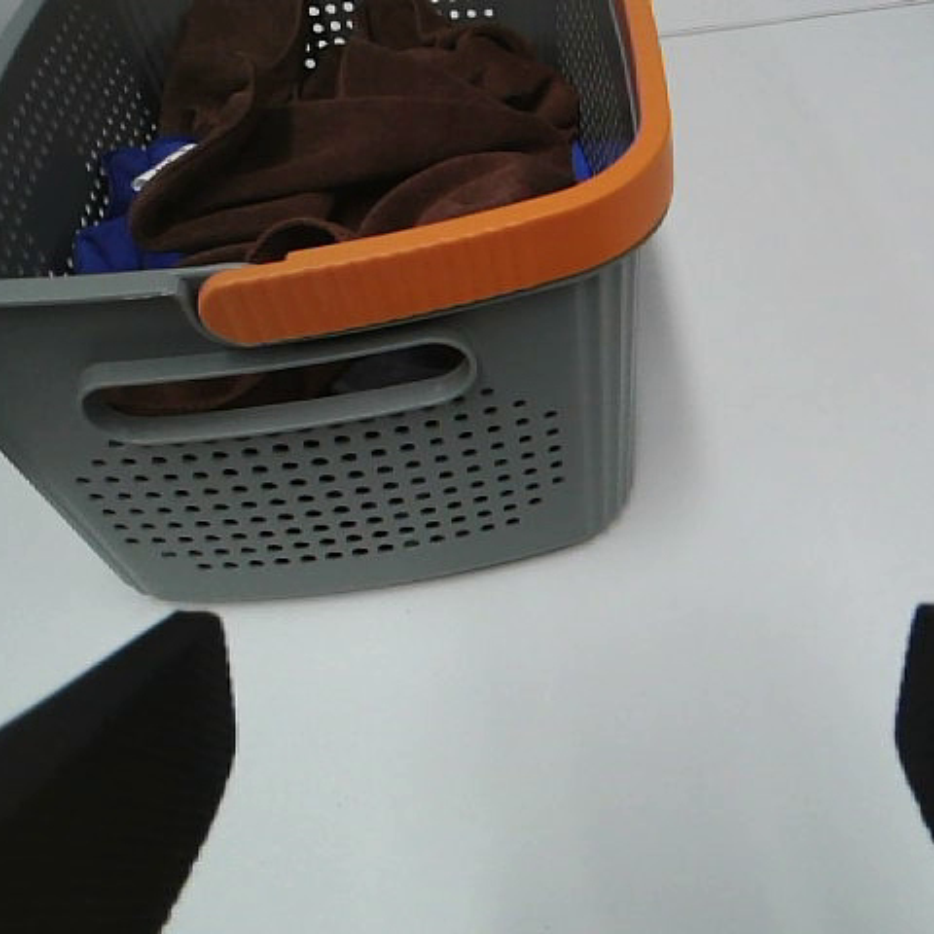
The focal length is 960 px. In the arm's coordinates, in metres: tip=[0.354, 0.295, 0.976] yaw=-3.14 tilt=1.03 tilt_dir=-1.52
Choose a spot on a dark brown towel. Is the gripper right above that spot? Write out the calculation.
Dark brown towel: pixel (364, 137)
Spot straight below the gripper: below the picture
Offset right in the picture ≈ -0.096 m
Offset up in the picture ≈ 0.314 m
Picture right, in the arm's axes = (cos(yaw), sin(yaw)) = (cos(-3.14), sin(-3.14)) = (-1.000, -0.002)
Picture up, in the arm's axes = (-sin(yaw), cos(yaw)) = (0.002, -1.000)
Move = offset right × picture right + offset up × picture up = -0.096 × (-1.000, -0.002) + 0.314 × (0.002, -1.000) = (0.097, -0.314) m
New position = tip + move = (0.354, 0.295) + (0.097, -0.314) = (0.451, -0.019) m
Distance to move = √(0.097² + (-0.314)²) = 0.329 m
Lined up (within 0.02 m)? 0.329 ≥ 0.02, so no
